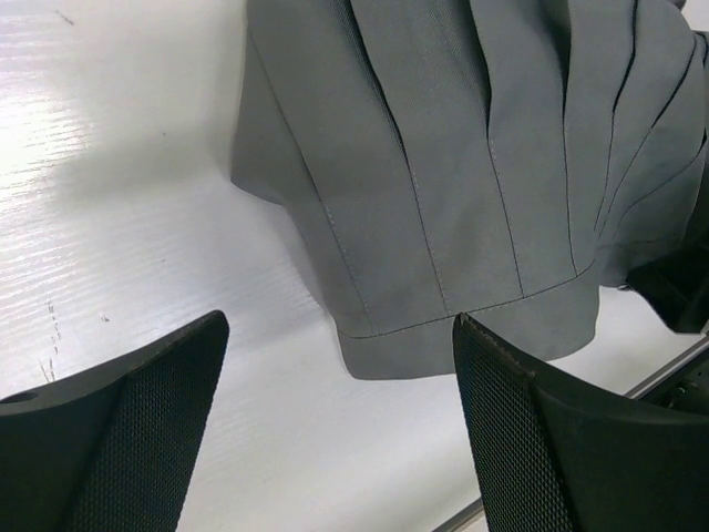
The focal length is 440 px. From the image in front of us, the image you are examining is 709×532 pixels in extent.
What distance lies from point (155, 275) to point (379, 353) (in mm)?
134

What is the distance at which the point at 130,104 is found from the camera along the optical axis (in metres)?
0.184

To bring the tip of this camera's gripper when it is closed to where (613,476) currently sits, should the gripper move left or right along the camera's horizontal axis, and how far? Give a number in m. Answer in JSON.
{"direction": "right", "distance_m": 0.041}

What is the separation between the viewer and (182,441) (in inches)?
4.53

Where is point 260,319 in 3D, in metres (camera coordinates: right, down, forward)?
(-0.052, 0.028, 0.242)

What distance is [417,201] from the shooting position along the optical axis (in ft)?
0.781

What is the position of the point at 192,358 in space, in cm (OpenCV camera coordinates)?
(-4.5, 2.5, 12.1)

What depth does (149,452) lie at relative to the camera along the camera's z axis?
0.317ft

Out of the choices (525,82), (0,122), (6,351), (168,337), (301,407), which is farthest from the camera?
(301,407)

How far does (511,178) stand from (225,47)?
0.536 feet

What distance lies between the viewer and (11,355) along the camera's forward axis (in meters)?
0.190

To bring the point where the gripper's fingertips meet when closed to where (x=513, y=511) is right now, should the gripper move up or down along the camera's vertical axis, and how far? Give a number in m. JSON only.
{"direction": "down", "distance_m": 0.036}

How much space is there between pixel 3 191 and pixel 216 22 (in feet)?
0.369

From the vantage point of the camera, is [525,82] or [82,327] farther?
[525,82]

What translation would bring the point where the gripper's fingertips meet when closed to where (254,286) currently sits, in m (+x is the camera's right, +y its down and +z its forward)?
(-0.048, -0.008, 0.085)

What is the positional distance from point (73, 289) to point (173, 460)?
0.123 metres

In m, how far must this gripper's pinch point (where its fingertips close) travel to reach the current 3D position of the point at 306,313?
0.108

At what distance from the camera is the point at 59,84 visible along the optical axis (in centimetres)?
17.1

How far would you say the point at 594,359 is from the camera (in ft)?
1.385

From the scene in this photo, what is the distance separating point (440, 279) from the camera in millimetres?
255

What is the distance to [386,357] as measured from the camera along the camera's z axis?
26.9 centimetres

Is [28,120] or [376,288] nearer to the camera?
[28,120]

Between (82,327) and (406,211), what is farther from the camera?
(406,211)

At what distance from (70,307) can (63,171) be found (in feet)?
0.200

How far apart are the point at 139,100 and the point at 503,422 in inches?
7.37

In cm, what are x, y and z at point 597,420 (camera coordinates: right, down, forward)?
(3.5, 2.2, 6.3)

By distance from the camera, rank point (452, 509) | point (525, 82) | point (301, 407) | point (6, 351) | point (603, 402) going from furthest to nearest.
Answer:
point (452, 509)
point (301, 407)
point (525, 82)
point (6, 351)
point (603, 402)
